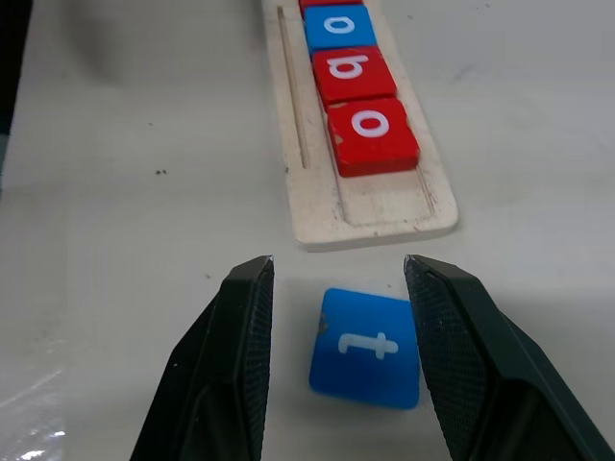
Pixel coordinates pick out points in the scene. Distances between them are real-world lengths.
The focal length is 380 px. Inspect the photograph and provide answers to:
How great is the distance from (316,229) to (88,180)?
94 mm

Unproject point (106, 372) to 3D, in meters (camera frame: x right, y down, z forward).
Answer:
(-0.060, 0.044, 0.117)

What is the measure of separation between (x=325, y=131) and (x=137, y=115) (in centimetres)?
8.3

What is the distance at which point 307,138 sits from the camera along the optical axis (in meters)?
0.158

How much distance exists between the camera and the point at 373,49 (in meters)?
0.172

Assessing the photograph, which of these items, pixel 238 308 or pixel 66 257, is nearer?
pixel 238 308

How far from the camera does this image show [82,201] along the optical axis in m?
0.147

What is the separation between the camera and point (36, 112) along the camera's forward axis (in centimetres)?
16.9

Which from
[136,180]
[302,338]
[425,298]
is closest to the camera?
[425,298]

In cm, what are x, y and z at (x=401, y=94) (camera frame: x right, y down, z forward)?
(4.4, -5.9, 16.6)

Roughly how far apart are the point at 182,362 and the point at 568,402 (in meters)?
0.063

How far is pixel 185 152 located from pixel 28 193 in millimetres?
63

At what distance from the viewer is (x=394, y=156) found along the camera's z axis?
142 mm

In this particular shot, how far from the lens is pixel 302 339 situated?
0.395ft

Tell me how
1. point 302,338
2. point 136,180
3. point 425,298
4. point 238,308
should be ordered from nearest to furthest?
point 238,308
point 425,298
point 302,338
point 136,180

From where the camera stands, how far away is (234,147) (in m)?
0.160

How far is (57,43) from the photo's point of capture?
19.1cm

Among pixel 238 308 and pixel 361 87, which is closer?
pixel 238 308

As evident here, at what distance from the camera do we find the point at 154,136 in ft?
0.532

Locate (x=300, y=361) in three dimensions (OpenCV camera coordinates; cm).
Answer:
(0.0, 4.1, 11.6)

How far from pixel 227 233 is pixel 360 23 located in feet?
0.399

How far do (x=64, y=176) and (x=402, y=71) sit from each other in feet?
0.496
